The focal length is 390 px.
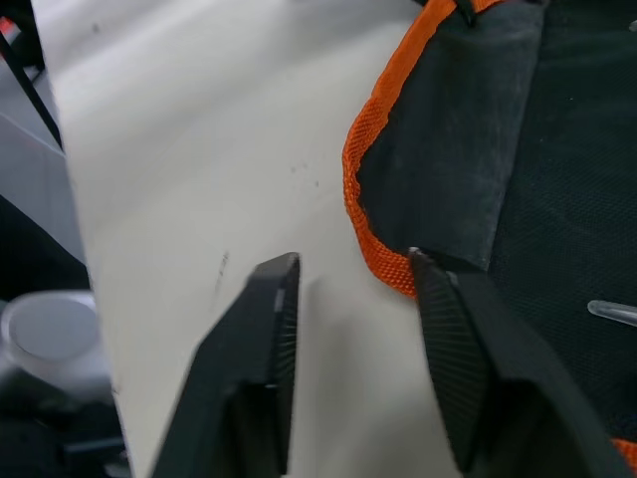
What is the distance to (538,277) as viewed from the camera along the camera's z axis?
99mm

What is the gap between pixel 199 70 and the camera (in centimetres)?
19.2

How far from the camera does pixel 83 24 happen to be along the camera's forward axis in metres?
0.25

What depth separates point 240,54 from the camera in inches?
7.54

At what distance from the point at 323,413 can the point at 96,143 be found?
161 millimetres

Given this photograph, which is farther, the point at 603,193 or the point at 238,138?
the point at 238,138

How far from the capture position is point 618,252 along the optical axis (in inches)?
3.85

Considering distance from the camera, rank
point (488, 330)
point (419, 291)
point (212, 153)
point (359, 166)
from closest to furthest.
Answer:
1. point (488, 330)
2. point (419, 291)
3. point (359, 166)
4. point (212, 153)

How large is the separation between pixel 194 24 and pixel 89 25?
0.09m

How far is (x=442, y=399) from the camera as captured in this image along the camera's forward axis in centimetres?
7.6

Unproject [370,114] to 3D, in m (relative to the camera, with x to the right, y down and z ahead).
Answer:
(0.018, -0.042, 0.133)

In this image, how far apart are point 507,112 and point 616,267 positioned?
0.06 metres

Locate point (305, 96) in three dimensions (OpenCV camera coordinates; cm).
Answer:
(-0.5, -5.8, 16.2)

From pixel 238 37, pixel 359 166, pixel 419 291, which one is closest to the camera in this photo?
pixel 419 291

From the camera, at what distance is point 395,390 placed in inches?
3.53

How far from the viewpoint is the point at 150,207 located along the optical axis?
0.15m

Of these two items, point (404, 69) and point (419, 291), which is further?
point (404, 69)

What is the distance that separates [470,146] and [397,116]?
1.12 inches

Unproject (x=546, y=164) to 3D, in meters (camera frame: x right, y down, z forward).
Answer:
(0.069, -0.022, 0.117)

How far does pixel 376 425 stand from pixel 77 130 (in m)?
0.19

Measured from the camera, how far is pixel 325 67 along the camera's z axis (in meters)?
0.17

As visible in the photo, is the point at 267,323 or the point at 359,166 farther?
the point at 359,166

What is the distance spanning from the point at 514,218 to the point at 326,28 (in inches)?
5.18
